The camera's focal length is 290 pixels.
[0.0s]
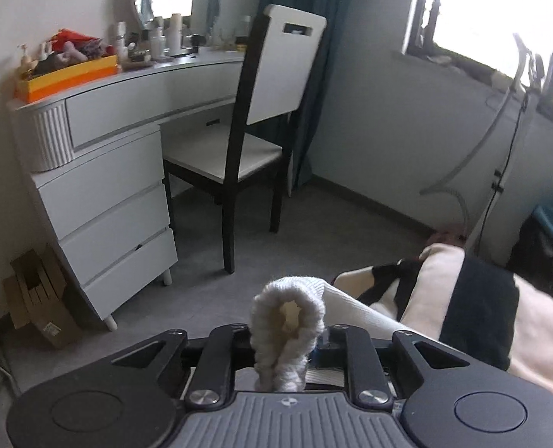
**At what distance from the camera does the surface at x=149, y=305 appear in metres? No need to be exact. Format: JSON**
{"estimate_m": 1.01}

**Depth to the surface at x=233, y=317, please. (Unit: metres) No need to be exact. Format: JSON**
{"estimate_m": 1.01}

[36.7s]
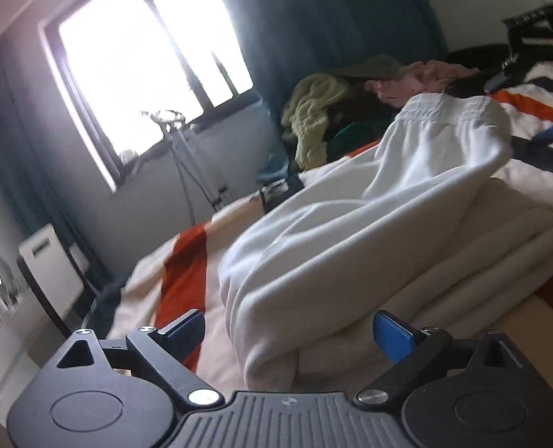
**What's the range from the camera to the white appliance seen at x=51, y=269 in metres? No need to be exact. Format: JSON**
{"estimate_m": 1.03}

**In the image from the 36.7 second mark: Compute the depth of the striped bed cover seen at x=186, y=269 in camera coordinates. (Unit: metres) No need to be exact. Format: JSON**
{"estimate_m": 0.48}

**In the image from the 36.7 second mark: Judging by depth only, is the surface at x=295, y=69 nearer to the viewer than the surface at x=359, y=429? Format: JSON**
{"estimate": false}

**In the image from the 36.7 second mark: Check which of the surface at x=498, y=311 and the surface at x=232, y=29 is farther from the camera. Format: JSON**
{"estimate": "surface at x=232, y=29"}

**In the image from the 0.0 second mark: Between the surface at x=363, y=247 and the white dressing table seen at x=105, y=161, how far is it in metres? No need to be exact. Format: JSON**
{"estimate_m": 1.17}

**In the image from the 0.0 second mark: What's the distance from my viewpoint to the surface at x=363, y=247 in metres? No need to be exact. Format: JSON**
{"estimate_m": 1.37}

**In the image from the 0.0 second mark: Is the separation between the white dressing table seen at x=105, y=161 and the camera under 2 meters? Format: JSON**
{"estimate": true}

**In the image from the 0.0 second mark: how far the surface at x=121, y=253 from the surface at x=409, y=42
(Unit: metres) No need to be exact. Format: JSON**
{"estimate_m": 1.55}

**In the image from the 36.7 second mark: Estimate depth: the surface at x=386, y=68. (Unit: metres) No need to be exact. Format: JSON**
{"estimate_m": 1.26}

